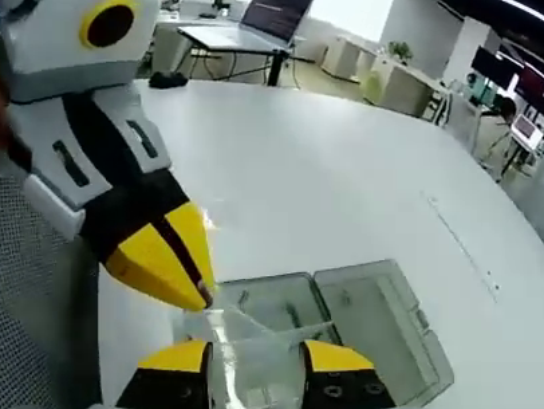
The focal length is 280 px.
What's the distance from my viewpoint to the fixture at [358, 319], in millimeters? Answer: 247 mm
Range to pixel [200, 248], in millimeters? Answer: 128 mm
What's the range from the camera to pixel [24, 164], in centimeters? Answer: 8.6 cm
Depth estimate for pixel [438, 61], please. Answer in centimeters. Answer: 484.2 cm
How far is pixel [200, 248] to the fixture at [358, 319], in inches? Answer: 7.4 in
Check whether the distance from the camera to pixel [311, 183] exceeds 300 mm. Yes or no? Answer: yes
